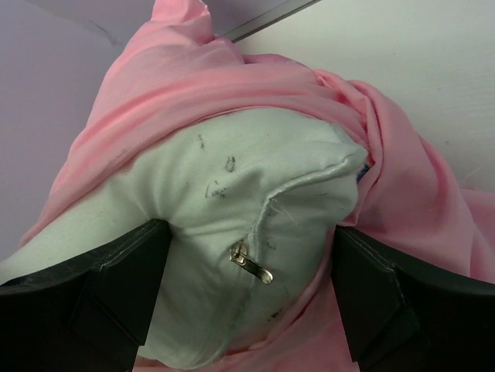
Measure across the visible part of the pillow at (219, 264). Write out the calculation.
Physical span ~ 9.0 cm
Edges: (137, 158), (269, 328)
Span in pixels = sqrt((269 - 137)**2 + (328 - 158)**2) = 215 px
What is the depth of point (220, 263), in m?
0.119
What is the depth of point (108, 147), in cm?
13.2
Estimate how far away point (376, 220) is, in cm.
13.4
